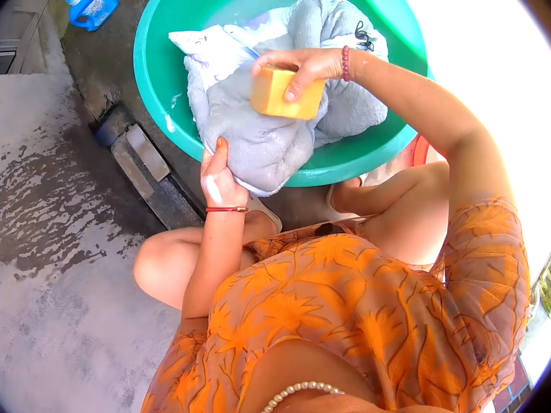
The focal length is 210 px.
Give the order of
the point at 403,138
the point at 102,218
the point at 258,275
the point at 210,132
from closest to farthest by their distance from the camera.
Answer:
the point at 258,275 → the point at 210,132 → the point at 403,138 → the point at 102,218

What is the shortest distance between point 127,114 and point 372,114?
828 mm

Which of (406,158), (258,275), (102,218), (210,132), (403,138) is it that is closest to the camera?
(258,275)

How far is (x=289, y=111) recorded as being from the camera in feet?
1.004

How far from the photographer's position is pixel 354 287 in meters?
0.176

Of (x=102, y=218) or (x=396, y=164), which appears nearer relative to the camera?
(x=102, y=218)

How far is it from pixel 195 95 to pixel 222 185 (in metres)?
0.255

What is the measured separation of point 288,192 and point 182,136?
0.393m

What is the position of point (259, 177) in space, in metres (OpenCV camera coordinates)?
(-0.025, -0.045, 0.330)

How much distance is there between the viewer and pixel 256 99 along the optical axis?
321 mm

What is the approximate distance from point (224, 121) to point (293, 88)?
4.79 inches

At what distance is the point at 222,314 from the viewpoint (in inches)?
8.48

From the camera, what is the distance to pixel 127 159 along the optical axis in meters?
0.635

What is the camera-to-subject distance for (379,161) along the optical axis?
434 mm

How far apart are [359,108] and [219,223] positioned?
14.60 inches

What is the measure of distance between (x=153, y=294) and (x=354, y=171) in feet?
1.613

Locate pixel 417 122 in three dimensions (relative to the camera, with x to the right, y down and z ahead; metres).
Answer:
(0.184, -0.107, 0.213)

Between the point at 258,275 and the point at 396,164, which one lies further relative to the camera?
the point at 396,164

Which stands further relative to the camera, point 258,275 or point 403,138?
point 403,138

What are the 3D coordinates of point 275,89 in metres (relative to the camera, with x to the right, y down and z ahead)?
(0.002, -0.169, 0.273)

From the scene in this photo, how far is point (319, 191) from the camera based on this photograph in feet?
2.322

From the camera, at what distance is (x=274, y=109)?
294mm

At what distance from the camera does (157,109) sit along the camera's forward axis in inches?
15.35
